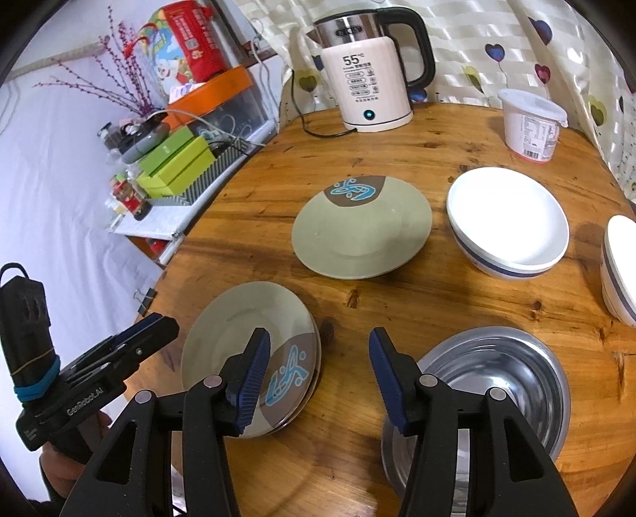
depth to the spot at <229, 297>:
0.246 meters
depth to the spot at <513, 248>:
0.159 meters
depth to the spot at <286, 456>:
0.155 meters
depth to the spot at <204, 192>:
0.495 meters
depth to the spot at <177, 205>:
0.512 meters
